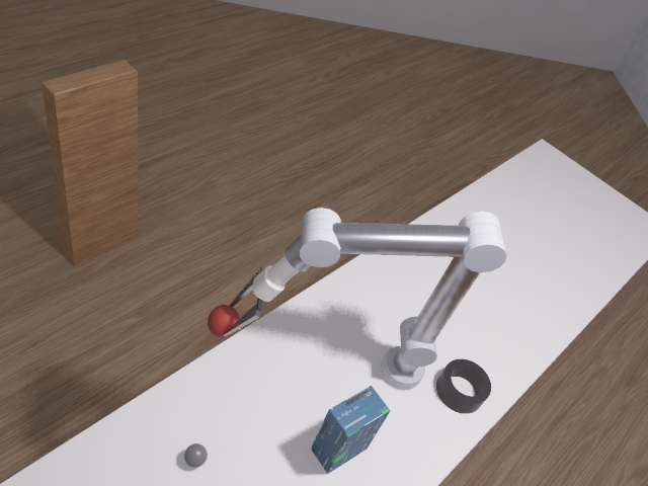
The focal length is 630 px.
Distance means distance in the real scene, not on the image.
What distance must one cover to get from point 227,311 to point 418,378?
0.45 m

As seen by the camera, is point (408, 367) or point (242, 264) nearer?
point (408, 367)

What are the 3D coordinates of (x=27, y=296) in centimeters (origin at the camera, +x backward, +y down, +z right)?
(-229.6, 19.4, -108.3)

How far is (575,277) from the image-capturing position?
5.758ft

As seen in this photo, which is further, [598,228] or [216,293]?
[216,293]

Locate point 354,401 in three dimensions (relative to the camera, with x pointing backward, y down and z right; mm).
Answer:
(-1154, 291, 57)

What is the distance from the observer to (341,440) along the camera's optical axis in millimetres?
1131

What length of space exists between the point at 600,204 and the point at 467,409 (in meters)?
0.99

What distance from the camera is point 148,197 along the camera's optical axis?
2746mm

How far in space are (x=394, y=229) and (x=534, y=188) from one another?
1.06 meters

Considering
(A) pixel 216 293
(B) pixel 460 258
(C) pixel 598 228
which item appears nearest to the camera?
(B) pixel 460 258

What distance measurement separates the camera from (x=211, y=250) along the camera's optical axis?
8.608 ft

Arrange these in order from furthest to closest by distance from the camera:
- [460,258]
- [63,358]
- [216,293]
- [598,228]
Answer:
[216,293] > [63,358] > [598,228] > [460,258]

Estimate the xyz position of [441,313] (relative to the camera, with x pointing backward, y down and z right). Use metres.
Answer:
(-1.211, 0.136, 0.228)

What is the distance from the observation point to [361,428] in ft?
3.69

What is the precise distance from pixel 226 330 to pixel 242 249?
4.633 ft

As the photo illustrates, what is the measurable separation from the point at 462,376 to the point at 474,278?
0.39 meters

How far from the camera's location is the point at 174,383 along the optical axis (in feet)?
4.22

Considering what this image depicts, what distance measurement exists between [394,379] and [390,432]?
0.378 feet

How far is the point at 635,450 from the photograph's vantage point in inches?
95.04

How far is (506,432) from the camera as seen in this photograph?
234.3 cm

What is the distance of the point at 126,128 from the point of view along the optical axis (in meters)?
2.14
